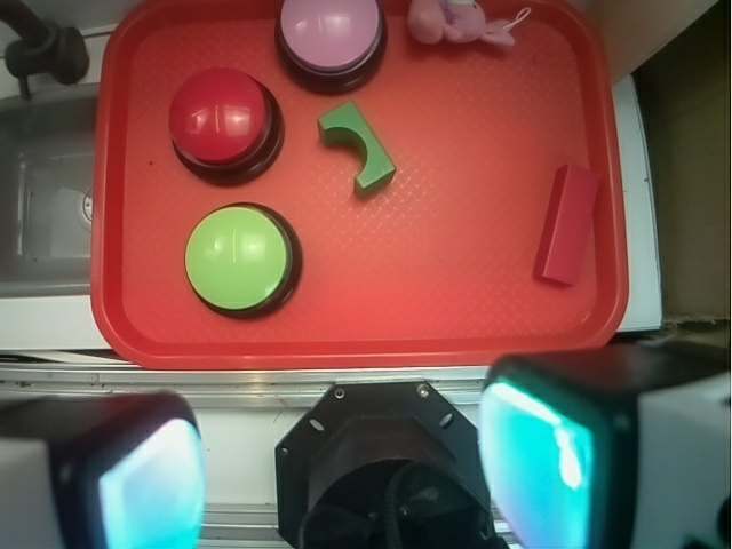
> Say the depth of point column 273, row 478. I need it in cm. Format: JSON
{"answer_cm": 28.6}
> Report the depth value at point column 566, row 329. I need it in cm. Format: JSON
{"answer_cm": 28.9}
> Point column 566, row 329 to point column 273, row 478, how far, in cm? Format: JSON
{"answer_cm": 25.6}
